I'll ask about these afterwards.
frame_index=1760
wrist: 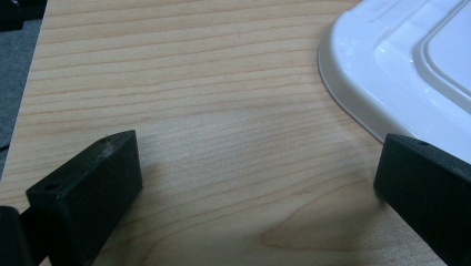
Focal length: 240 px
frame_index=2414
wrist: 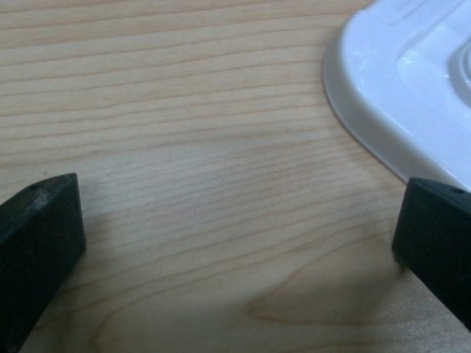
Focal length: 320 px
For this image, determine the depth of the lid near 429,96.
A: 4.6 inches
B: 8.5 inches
A

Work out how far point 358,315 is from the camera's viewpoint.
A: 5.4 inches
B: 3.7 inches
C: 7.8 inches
B

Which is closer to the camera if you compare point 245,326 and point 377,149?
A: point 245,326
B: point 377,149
A

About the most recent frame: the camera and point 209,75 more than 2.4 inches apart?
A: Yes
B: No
A

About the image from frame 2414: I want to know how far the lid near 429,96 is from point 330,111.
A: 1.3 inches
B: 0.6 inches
A

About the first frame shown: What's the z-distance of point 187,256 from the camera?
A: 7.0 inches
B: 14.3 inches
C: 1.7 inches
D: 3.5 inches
D

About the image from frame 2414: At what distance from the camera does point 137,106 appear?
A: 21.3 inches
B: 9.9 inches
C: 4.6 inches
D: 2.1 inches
C

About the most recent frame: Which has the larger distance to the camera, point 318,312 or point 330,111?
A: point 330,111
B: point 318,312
A

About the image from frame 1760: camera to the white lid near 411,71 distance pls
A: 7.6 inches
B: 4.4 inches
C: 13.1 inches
B

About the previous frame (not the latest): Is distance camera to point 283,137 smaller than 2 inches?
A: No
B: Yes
A

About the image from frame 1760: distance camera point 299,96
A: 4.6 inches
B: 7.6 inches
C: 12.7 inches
A

